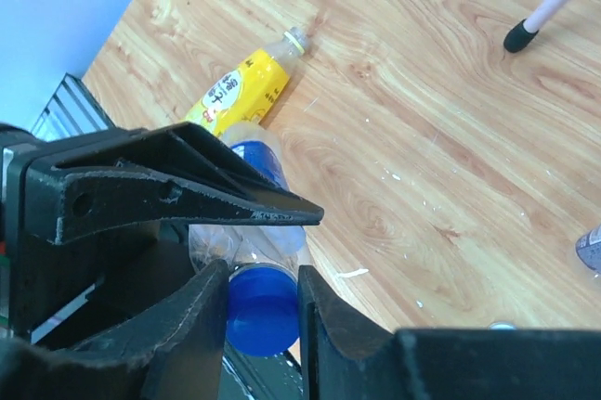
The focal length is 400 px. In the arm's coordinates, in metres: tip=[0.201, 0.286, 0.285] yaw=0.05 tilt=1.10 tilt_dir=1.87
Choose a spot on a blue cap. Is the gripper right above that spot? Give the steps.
Blue cap: pixel (261, 288)
Spot straight below the gripper: (262, 268)
Error right in the picture: about 0.006 m
Error up in the picture: about -0.007 m
Picture right, in the arm's axes = (cos(yaw), sin(yaw)) = (cos(0.05), sin(0.05)) = (0.999, 0.050)
Picture up, in the arm's axes = (-sin(yaw), cos(yaw)) = (-0.050, 0.999)
Move = error right * picture right + error up * picture up = 0.006 * (0.999, 0.050) + (-0.007) * (-0.050, 0.999) = (0.006, -0.007) m
Goal = tip + move = (0.201, 0.286) + (0.006, -0.007) = (0.207, 0.279) m
Length of the move = sqrt(0.006^2 + (-0.007)^2) = 0.009 m
Lined up (within 0.02 m)? 0.009 < 0.02, so yes
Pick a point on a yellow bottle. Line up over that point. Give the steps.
Yellow bottle: pixel (240, 99)
Spot straight below the gripper: (262, 268)
Error right in the picture: about -0.153 m
Error up in the picture: about 0.198 m
Picture right, in the arm's axes = (cos(yaw), sin(yaw)) = (cos(0.05), sin(0.05)) = (0.999, 0.050)
Picture up, in the arm's axes = (-sin(yaw), cos(yaw)) = (-0.050, 0.999)
Move = error right * picture right + error up * picture up = -0.153 * (0.999, 0.050) + 0.198 * (-0.050, 0.999) = (-0.163, 0.190) m
Goal = tip + move = (0.201, 0.286) + (-0.163, 0.190) = (0.038, 0.476) m
Length of the move = sqrt((-0.163)^2 + 0.190^2) = 0.250 m
Already lined up (within 0.02 m)? 0.250 >= 0.02, so no
